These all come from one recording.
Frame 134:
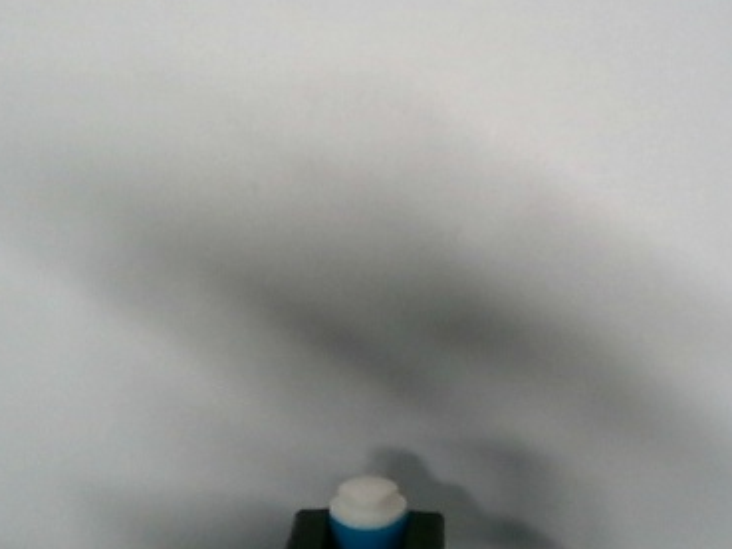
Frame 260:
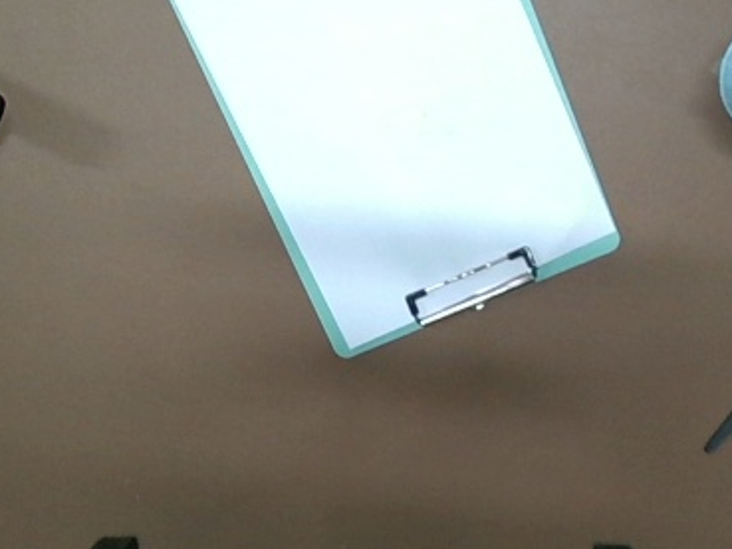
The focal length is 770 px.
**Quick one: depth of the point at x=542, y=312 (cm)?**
about 55.3 centimeters

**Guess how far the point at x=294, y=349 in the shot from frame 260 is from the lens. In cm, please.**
about 57.8 centimeters

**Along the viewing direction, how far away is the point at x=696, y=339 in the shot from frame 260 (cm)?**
about 54.6 centimeters

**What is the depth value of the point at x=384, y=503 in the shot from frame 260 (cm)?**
about 59.9 centimeters

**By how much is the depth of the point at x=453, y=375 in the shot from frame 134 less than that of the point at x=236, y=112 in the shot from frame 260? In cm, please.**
35.3 centimeters

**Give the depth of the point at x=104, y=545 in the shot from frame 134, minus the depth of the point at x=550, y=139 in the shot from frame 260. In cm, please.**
-32.0 centimeters

